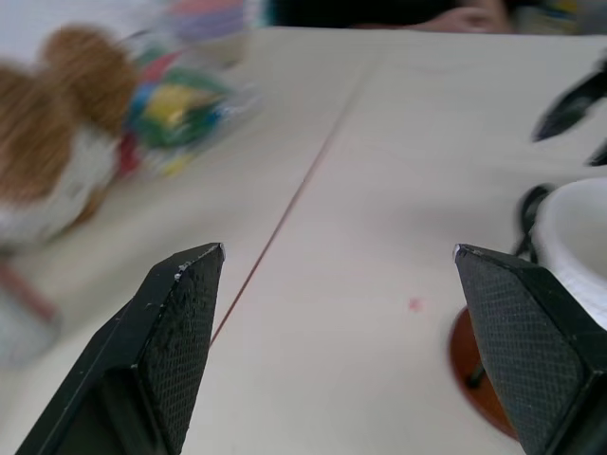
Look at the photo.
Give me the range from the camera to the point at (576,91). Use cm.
26.1

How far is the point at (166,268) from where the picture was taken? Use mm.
76

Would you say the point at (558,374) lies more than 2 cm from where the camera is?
yes

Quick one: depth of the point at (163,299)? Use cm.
6.7

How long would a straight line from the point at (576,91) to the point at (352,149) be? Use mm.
207

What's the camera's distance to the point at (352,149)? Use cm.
41.5

